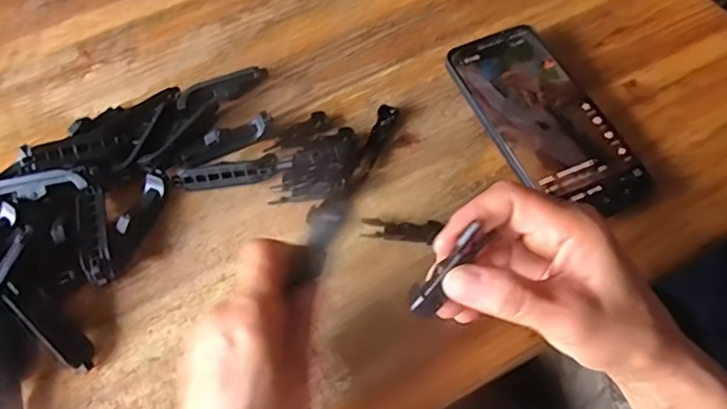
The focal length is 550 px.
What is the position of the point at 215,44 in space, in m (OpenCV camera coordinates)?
(-0.130, -0.140, 0.465)

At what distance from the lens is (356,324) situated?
343mm

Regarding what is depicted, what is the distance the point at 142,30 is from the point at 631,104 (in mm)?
409

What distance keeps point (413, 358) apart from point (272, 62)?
0.262 m

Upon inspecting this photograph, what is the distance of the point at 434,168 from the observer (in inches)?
15.64

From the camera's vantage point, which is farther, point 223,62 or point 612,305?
point 223,62

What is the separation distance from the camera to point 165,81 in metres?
0.445

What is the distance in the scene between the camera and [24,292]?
1.085ft

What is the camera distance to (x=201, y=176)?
0.386m

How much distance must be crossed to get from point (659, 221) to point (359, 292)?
7.76 inches

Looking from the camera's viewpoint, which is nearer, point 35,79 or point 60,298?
point 60,298

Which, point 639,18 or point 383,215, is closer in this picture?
point 383,215

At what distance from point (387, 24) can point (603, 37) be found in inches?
7.00

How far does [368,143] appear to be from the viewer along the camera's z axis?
0.400 meters

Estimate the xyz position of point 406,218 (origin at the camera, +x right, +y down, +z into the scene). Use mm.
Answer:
(29, 9, 375)

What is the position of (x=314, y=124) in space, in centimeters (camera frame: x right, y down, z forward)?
(-3.7, -6.1, 41.1)

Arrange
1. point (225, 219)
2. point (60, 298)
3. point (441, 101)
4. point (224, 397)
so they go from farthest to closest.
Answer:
point (441, 101)
point (225, 219)
point (60, 298)
point (224, 397)

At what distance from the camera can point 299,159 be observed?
385 mm

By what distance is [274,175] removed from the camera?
0.390 m

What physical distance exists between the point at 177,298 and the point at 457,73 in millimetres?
258

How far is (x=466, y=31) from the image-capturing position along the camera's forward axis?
459 mm

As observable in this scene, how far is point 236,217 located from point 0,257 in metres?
0.147

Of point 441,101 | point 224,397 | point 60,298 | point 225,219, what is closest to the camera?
point 224,397
